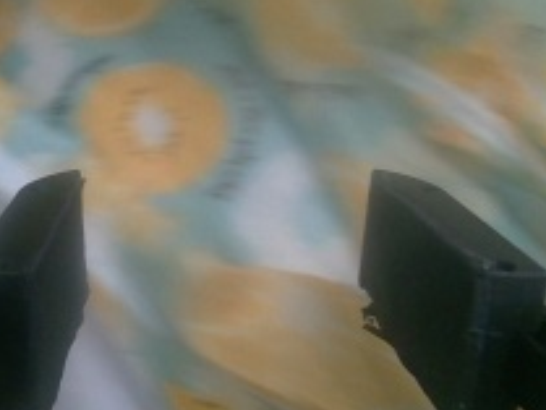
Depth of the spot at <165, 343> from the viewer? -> Around 6.1 inches.
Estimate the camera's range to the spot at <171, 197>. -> 6.6 inches.
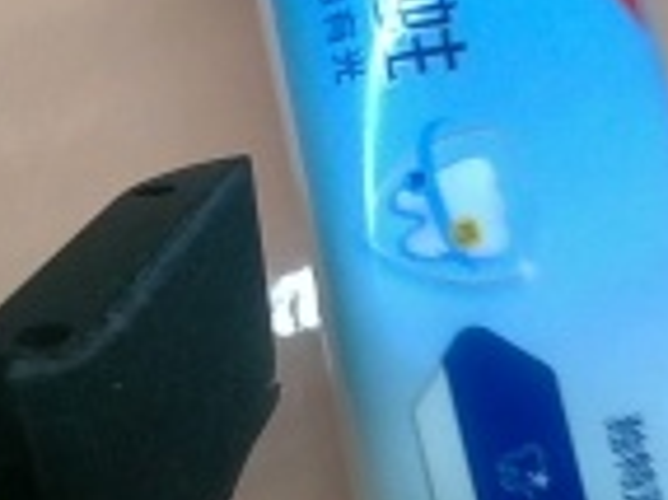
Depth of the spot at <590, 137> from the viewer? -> Around 3.7 inches.
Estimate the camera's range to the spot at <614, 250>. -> 3.6 inches.
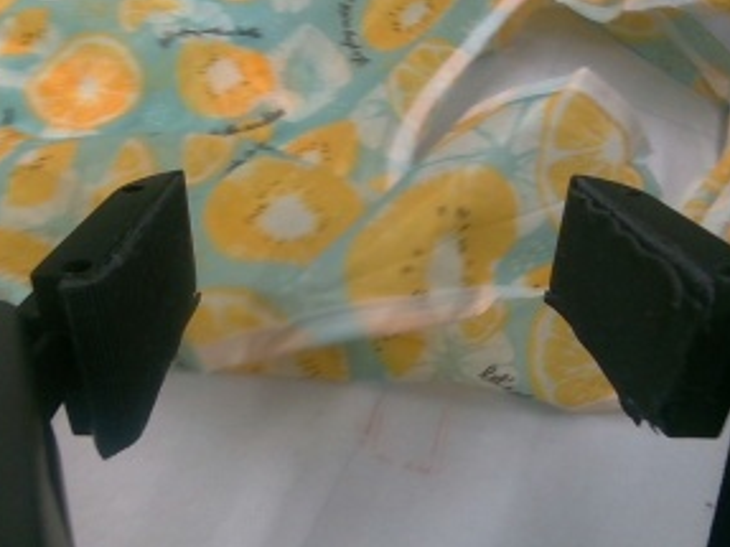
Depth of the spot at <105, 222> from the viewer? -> Around 3.5 inches.
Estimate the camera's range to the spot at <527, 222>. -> 7.2 inches.
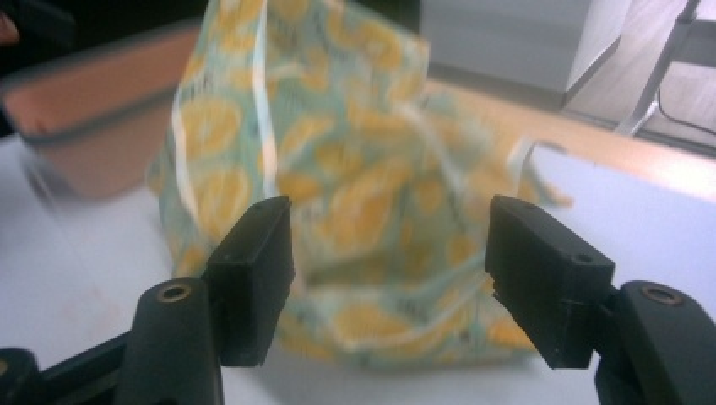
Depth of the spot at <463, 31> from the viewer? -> Around 63.1 inches.
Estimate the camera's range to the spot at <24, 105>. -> 16.3 inches.
